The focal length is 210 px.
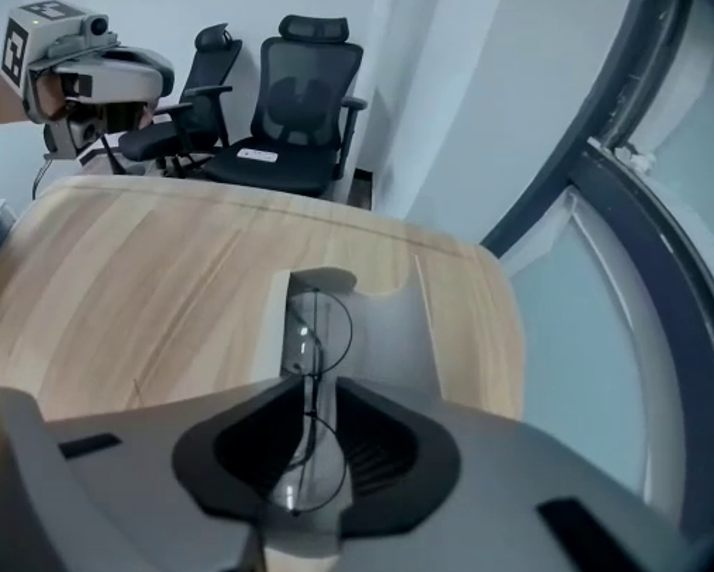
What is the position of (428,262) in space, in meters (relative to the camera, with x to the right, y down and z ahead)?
(0.072, -0.023, 0.210)

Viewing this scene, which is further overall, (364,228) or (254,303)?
(364,228)

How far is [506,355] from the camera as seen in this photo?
0.571ft

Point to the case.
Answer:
(379, 340)

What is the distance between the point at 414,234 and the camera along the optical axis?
0.747ft

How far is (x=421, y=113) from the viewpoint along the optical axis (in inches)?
21.86

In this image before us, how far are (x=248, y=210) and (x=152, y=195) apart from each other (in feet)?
0.453

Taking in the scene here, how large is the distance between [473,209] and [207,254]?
0.583m

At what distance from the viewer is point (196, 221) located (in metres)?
0.171

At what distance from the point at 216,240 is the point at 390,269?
0.163 m

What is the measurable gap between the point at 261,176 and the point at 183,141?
62.8cm

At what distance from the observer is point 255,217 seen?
0.190m

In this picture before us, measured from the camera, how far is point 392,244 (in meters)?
0.211

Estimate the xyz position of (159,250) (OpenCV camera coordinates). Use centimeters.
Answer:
(-17.9, -3.2, 14.5)

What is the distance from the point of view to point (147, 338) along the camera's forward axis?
0.356 feet

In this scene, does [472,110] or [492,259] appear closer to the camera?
[492,259]

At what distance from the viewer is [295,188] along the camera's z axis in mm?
669

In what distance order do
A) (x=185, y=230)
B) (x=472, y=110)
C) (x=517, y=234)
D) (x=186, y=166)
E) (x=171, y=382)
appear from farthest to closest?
(x=186, y=166) > (x=517, y=234) > (x=472, y=110) > (x=185, y=230) > (x=171, y=382)
